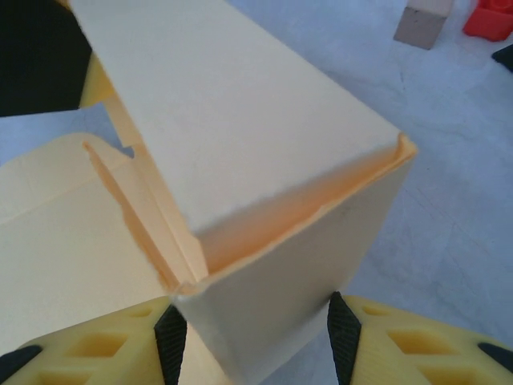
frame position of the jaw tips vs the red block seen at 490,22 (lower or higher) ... Lower
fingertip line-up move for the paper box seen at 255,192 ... Left: 0.0 in and up: 1.9 in
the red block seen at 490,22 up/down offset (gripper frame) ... Up: 3.3 in
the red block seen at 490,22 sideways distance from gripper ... Right: 6.9 in
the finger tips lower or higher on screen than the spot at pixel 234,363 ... Higher
